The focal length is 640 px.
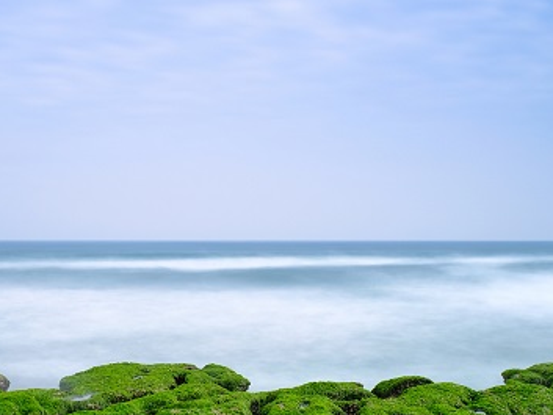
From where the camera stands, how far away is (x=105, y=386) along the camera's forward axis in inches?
769

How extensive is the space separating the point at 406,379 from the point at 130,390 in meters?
8.87

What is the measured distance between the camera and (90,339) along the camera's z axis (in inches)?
1488

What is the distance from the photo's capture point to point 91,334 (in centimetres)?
3940

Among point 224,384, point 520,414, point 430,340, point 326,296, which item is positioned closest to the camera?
point 520,414

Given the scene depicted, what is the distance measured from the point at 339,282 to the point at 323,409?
65760 mm

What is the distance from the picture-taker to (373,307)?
5578 centimetres

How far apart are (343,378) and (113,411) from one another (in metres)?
16.2

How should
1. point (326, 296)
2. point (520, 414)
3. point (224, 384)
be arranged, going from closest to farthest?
point (520, 414), point (224, 384), point (326, 296)

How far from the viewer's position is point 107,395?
18030mm

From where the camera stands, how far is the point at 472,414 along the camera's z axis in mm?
17167

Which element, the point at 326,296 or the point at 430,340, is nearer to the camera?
the point at 430,340

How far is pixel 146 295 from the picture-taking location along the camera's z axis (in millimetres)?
64598

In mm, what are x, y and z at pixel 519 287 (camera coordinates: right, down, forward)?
(27231, 9624, 79975)

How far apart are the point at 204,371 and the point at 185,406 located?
225 inches

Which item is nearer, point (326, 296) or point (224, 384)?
point (224, 384)

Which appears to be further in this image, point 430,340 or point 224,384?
point 430,340

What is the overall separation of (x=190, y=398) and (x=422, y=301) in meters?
46.8

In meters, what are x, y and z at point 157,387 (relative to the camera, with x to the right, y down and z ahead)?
(-3.70, 5.64, 19.16)

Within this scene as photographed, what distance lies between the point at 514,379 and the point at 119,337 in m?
23.9

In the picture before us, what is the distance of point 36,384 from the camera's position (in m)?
26.5

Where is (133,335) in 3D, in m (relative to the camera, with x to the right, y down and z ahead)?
(-9.19, 8.35, 39.65)

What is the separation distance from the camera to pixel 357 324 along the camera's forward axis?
45690mm
